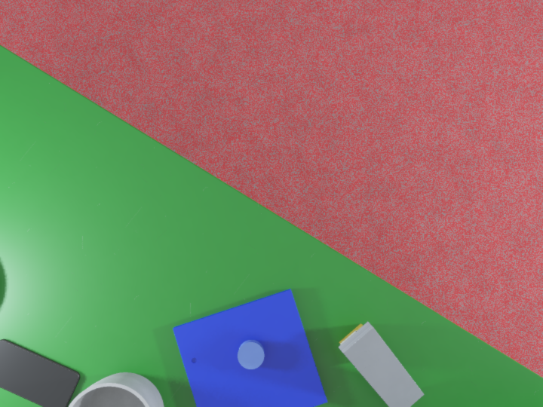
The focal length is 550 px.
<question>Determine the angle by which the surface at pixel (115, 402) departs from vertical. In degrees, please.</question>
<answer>approximately 90 degrees</answer>
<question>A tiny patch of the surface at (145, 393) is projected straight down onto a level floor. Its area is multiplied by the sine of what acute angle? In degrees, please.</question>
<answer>approximately 1 degree</answer>
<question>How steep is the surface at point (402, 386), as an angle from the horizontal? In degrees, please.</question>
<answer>approximately 37 degrees</answer>
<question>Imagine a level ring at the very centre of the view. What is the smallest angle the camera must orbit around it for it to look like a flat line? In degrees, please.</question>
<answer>approximately 85 degrees</answer>
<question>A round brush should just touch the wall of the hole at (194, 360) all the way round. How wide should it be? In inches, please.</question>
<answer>approximately 0.3 inches</answer>
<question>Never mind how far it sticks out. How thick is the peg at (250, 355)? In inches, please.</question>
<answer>approximately 1.6 inches</answer>
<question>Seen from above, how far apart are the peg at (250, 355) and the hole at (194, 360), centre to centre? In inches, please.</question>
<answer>approximately 3.6 inches</answer>
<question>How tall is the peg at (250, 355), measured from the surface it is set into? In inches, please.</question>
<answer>approximately 0.9 inches</answer>
